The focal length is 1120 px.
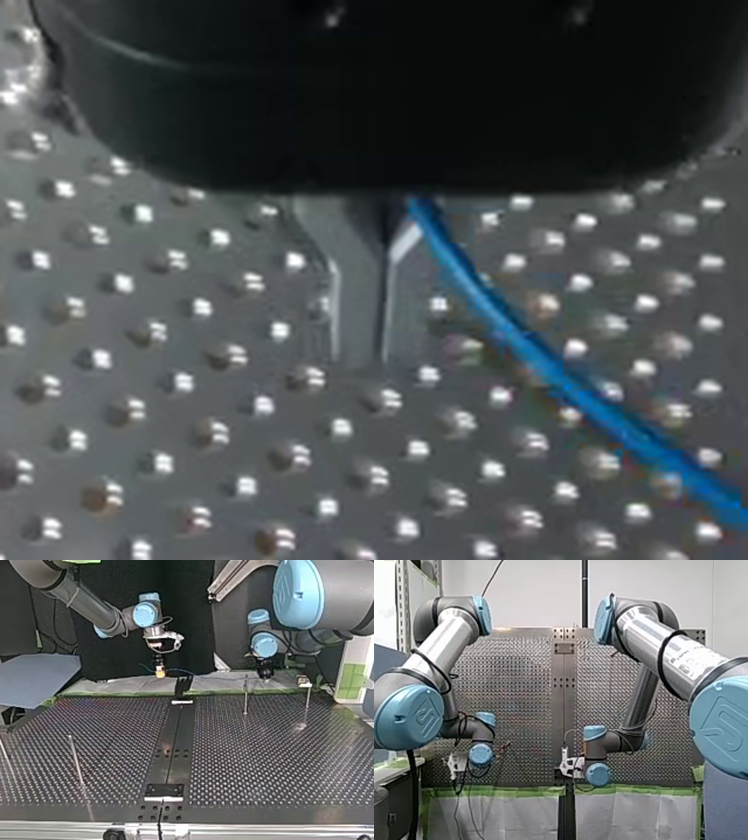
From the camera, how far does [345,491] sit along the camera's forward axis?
0.865 ft

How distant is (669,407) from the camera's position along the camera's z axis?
306mm

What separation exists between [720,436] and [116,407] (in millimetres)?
162

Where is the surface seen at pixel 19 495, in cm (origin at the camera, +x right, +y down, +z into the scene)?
(-7.6, 4.7, 23.7)

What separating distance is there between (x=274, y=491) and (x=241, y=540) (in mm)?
14

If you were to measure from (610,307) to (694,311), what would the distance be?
0.090ft

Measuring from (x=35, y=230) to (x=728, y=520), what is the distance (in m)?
0.190

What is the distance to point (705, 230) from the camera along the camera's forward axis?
1.101ft

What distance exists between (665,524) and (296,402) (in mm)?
100

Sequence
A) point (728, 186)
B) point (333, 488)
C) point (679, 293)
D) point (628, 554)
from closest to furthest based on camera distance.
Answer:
point (333, 488) < point (628, 554) < point (679, 293) < point (728, 186)

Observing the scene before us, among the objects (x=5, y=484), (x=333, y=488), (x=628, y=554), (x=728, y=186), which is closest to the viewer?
(x=5, y=484)

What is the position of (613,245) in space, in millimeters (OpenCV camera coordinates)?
(67, -10, 322)

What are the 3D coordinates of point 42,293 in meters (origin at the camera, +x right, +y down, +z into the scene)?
(-0.077, 0.003, 0.257)

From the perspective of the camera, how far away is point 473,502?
274 mm

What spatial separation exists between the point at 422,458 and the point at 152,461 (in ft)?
0.217

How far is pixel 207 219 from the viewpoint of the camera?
280 millimetres

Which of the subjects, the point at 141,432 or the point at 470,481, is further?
the point at 470,481

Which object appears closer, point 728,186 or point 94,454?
point 94,454

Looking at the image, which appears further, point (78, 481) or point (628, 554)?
point (628, 554)

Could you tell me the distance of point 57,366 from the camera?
0.824 feet

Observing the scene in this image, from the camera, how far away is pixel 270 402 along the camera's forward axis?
26.6cm

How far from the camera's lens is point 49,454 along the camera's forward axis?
243 mm

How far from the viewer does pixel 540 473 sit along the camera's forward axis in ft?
0.932
